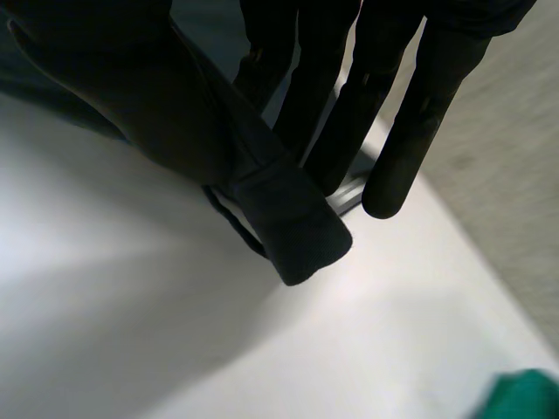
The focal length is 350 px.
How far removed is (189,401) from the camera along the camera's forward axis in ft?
0.48

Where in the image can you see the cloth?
(293, 232)

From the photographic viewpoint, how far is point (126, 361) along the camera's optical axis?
0.469 ft

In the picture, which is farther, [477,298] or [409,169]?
[477,298]

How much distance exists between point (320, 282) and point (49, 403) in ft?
0.58

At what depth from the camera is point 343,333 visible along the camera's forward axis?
23.6 centimetres

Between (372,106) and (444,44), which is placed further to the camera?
(372,106)

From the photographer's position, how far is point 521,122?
0.52m

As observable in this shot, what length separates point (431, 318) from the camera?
0.32 m

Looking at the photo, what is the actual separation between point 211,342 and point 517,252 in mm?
551

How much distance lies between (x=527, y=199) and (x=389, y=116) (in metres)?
0.27

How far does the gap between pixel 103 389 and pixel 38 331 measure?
0.03 meters

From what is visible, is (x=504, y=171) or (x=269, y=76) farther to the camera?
(x=504, y=171)

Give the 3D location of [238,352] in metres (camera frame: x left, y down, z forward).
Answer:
(0.019, 0.075, 0.178)

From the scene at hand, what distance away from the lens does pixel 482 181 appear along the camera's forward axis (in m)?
0.56

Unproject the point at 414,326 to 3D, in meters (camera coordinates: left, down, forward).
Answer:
(-0.119, 0.104, 0.296)

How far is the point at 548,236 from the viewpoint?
0.51m

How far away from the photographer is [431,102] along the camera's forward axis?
11.5 centimetres
